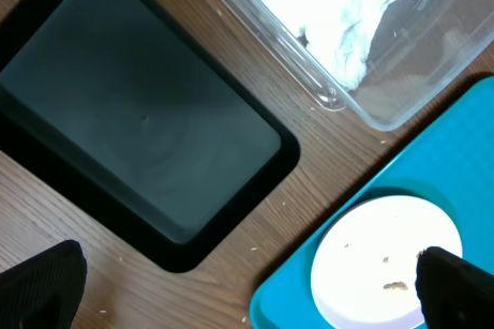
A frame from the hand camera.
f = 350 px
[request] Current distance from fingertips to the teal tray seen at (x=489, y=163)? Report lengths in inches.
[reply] 16.9 inches
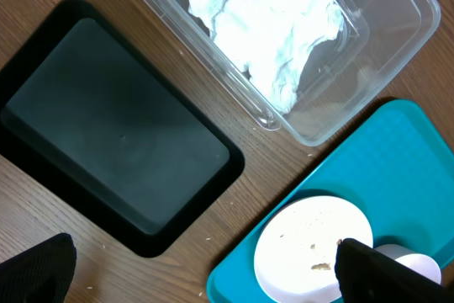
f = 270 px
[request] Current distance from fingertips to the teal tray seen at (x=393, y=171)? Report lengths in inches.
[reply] 16.9 inches
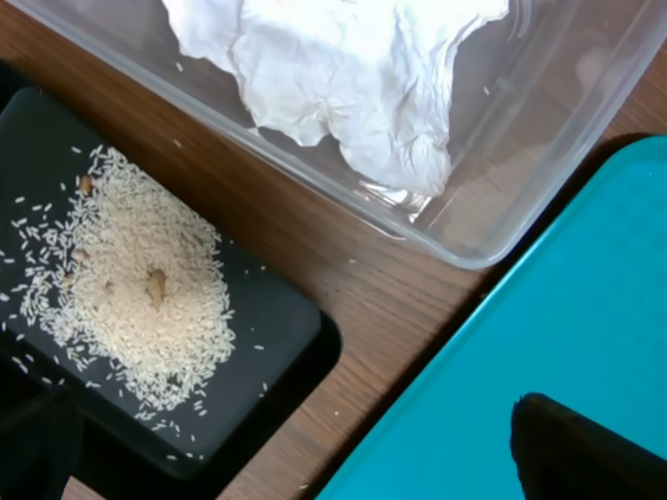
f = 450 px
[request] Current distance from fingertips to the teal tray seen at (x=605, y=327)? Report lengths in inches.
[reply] 11.8 inches
